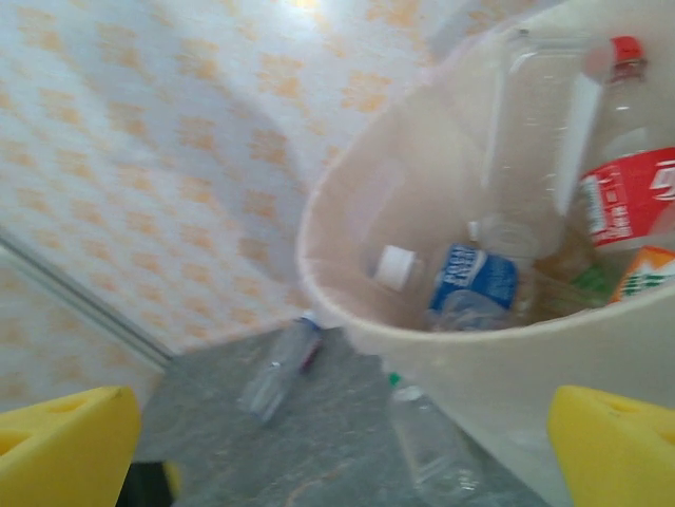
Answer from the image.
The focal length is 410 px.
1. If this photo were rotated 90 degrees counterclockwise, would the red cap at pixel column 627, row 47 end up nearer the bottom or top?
Top
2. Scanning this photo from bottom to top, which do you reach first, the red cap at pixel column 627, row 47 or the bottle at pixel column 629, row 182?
The bottle
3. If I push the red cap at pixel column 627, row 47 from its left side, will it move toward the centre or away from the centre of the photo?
Away from the centre
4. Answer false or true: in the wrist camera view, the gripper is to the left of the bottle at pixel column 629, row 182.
True
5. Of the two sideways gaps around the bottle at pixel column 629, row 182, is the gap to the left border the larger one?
Yes
